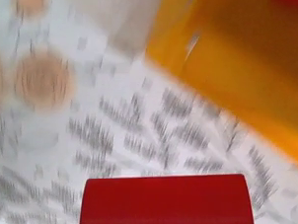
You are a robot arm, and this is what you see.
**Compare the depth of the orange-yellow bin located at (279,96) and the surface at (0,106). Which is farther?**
the surface at (0,106)

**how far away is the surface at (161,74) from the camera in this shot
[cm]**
18.1 centimetres

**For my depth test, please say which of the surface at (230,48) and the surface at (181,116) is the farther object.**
the surface at (181,116)

